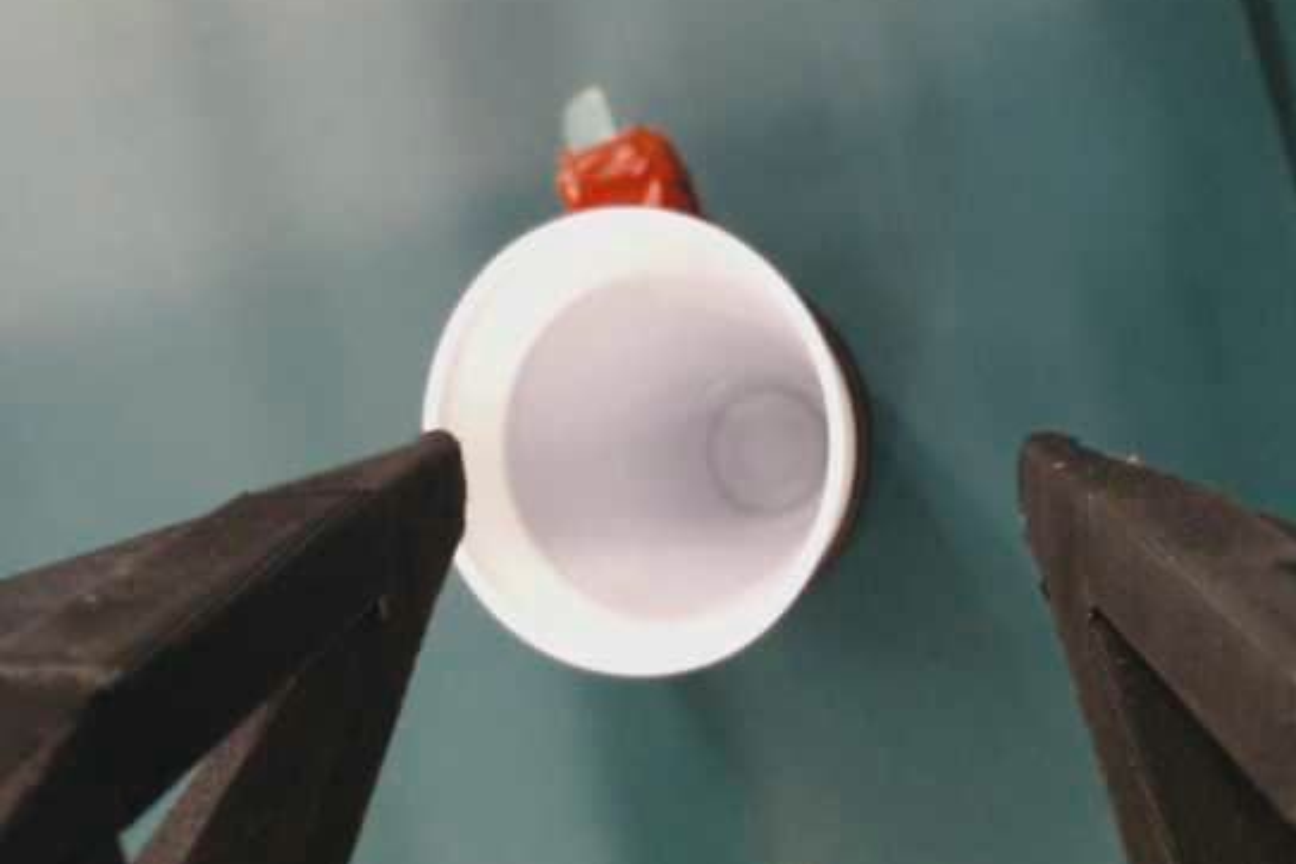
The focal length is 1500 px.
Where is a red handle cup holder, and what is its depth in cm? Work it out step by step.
Location: (843, 428)
Edges: (525, 641), (748, 243)
Span in pixels = √((748 − 525)² + (641 − 243)²) = 456 px
Real span ≈ 7.9 cm
Depth = focal length × real span / span in pixels = 1500 × 7.9 / 456 = 26.0 cm
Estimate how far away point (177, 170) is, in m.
0.352
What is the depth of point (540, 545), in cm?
28.0
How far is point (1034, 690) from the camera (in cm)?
33.2
